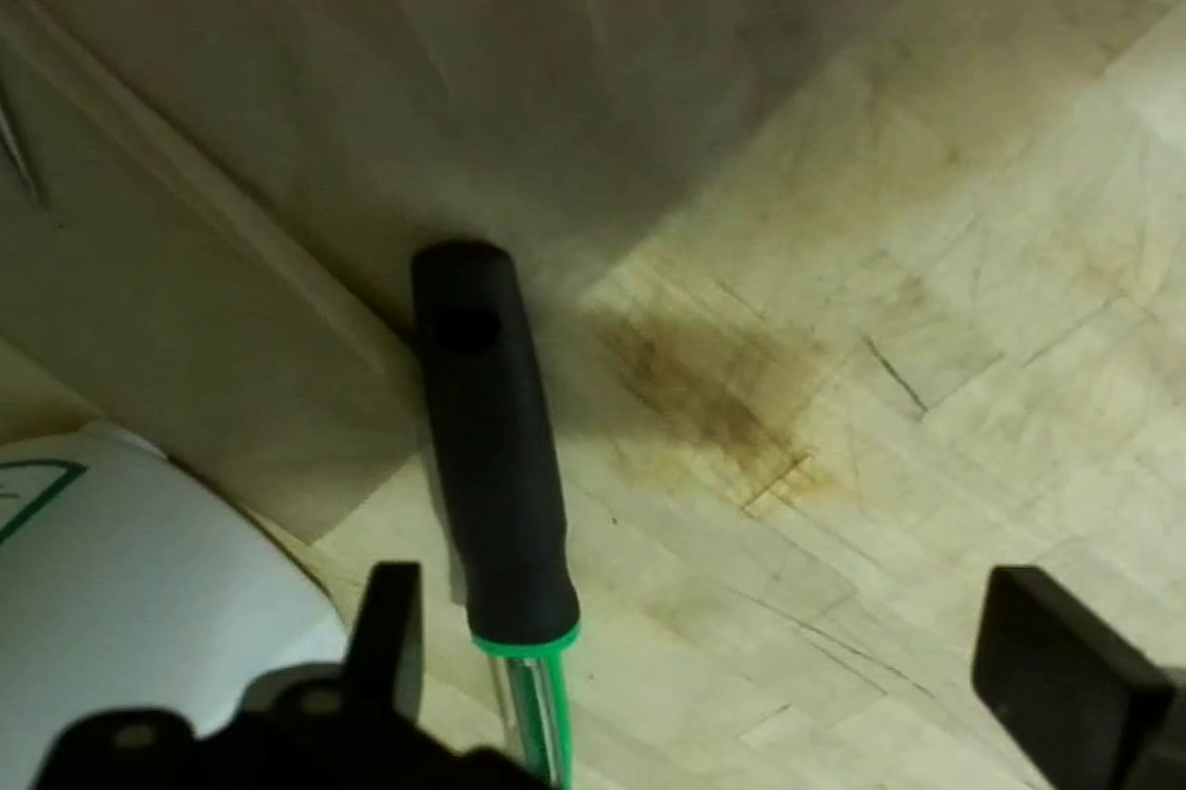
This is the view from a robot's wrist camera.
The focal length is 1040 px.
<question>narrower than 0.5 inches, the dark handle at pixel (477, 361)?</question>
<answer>Nope.</answer>
